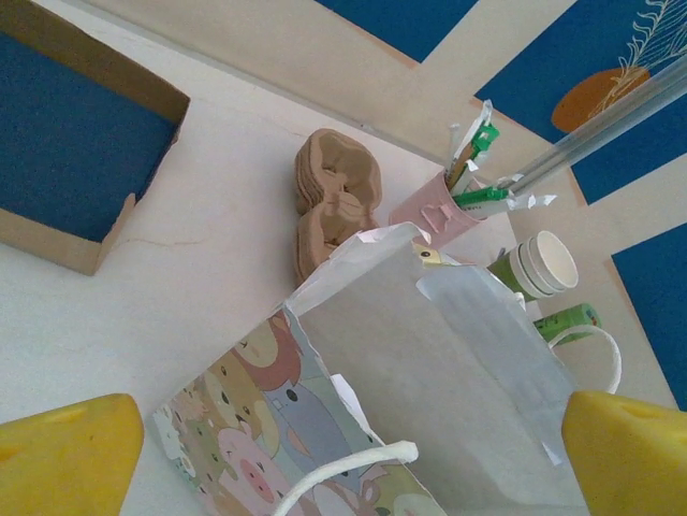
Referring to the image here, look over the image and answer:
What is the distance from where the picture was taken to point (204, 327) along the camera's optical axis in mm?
405

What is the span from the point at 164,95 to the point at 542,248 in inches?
19.96

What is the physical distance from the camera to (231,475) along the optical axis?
0.807 feet

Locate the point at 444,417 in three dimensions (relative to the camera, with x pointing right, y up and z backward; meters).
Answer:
(0.075, -0.118, -0.311)

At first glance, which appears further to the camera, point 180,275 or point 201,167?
point 201,167

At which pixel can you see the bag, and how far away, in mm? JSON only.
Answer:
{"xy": [451, 366], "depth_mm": 289}

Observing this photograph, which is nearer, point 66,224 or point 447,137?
point 66,224

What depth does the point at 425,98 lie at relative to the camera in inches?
28.38

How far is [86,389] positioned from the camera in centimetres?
32.8

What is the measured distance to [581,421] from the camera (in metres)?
0.087

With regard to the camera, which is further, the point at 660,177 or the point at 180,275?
the point at 660,177

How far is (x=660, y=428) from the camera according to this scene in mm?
71

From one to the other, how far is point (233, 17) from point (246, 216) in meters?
0.284

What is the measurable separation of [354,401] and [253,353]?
49 millimetres

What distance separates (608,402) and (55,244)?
374mm

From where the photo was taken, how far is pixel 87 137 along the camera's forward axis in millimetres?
414

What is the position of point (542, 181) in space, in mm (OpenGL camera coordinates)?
(426, 163, -901)

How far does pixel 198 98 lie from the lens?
533 millimetres
